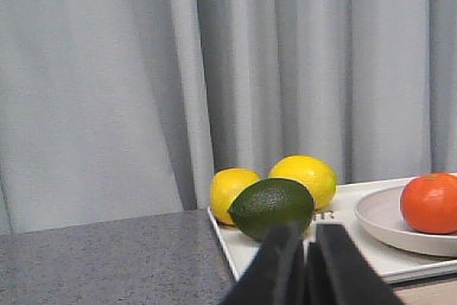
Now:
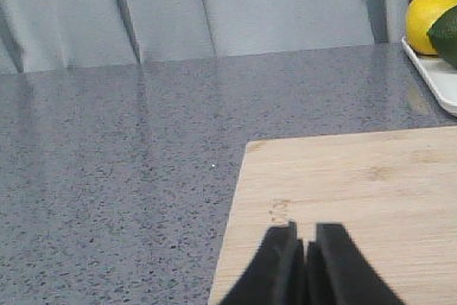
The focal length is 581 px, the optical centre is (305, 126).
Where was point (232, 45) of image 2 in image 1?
[31, 219]
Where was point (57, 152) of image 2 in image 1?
out of view
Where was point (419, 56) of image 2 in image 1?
[223, 226]
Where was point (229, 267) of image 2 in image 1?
out of view
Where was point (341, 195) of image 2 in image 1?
out of view
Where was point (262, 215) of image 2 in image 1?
out of view
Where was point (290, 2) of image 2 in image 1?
[96, 175]
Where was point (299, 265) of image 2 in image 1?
on the gripper
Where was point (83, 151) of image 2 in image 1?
out of view
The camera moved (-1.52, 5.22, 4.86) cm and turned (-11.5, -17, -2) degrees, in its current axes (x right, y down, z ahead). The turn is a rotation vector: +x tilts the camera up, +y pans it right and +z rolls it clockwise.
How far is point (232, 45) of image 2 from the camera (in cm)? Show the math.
Match in image 1: (31, 219)
Lens distortion: small
Corrected for the turn = (31, 219) rotated by (11.5, 17, 2) degrees = (222, 92)
Shift in y = 92 - 45 = 47 px
Pixels from centre = 92 - 126 = -34 px
Depth = (focal length × move down - pixels from centre × move ahead) / shift = (581 × 5.22 - (-34) × 4.86) / 47 = (3032.82 - (-165.24)) / 47 = 3198.06 / 47 = 68.0 cm
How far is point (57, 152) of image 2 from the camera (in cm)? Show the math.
Match in image 1: out of view, so can't triangulate
Depth by eye ≈ 44.5 cm
